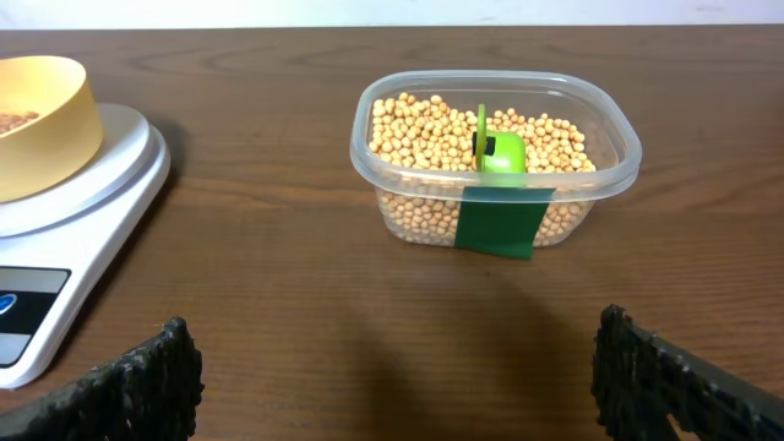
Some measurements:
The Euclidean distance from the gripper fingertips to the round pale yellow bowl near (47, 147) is 0.253 m.
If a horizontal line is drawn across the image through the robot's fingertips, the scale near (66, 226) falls above it.
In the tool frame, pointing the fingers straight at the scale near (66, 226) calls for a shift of 0.205 m left and 0.037 m down.
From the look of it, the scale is 0.249 m from the camera.
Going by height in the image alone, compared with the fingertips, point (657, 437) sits lower.
